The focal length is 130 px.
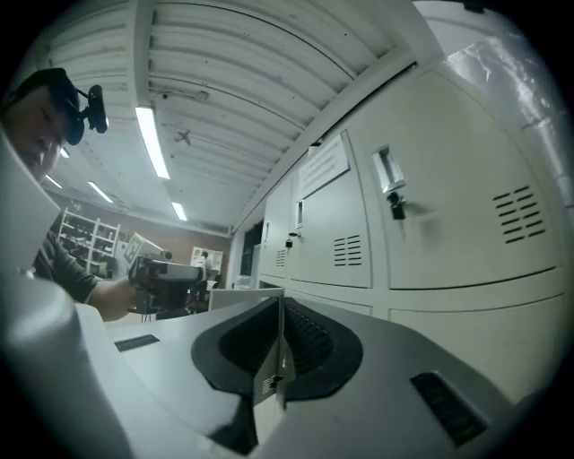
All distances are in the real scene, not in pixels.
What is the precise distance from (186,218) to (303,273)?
4.058m

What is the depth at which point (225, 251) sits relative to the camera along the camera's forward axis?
4.642 metres

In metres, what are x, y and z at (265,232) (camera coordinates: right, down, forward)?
(-0.106, 0.012, 0.727)

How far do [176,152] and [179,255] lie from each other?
356.9 centimetres

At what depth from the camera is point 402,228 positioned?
0.174m

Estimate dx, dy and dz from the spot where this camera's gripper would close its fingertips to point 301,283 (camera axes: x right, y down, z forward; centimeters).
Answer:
(5.5, 9.7, 25.7)

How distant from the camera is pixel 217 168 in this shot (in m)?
2.003

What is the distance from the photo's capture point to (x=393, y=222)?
0.189 meters

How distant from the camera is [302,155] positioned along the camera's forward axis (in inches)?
56.65

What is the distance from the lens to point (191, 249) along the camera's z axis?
13.388 ft

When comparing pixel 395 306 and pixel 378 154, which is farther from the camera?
pixel 378 154

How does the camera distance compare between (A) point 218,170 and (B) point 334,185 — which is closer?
(B) point 334,185

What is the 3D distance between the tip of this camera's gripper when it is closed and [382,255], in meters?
0.191

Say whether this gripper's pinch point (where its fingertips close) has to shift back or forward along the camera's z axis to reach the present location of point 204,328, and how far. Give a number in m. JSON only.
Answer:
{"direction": "back", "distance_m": 0.052}

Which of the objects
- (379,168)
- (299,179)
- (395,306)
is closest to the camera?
(395,306)

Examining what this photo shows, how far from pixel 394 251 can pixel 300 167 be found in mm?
466

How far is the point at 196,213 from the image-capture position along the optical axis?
3.801 metres

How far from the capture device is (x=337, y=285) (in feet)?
0.863

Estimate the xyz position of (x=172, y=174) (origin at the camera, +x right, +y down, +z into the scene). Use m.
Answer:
(-2.129, -1.068, 2.041)

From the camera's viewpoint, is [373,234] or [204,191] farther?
[204,191]

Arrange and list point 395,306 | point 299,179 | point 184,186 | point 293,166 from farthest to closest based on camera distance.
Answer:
point 184,186, point 293,166, point 299,179, point 395,306

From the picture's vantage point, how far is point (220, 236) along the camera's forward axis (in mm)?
4678

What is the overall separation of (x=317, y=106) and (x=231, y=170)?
159.1 cm

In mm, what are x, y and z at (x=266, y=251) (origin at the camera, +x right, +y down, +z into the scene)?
(-86, 103, 648)

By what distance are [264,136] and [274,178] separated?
0.636 meters

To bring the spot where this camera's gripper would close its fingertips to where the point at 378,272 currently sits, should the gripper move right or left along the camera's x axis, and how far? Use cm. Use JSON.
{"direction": "right", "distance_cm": 16.3}

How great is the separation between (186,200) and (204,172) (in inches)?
56.52
